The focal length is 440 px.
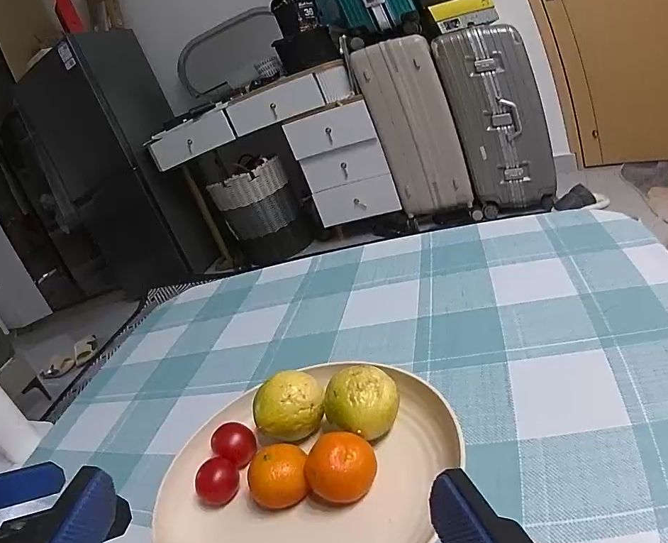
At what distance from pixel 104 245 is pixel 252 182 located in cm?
93.7

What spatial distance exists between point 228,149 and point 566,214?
6.270 feet

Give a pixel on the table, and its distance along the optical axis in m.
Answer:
(606, 365), 0.257 m

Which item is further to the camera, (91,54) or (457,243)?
(91,54)

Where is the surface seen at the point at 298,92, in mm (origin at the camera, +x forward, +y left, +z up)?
(1608, 115, 706)

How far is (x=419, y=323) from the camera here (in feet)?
1.235

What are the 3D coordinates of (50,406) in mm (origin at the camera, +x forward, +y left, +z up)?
(1466, 1172, -519)

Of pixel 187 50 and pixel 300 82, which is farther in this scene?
pixel 187 50

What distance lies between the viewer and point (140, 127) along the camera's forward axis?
6.240 feet

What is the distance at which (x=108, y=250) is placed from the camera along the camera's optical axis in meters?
2.094

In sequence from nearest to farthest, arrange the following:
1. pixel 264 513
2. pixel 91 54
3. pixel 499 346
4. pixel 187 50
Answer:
pixel 264 513
pixel 499 346
pixel 91 54
pixel 187 50

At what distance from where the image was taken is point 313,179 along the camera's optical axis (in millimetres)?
1767

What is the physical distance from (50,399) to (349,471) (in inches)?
71.24

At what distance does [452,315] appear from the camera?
372 millimetres

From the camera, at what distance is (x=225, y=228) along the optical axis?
6.961ft

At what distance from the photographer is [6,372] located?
4.349 ft

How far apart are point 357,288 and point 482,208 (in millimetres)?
1335

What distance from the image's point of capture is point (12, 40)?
1.676 metres
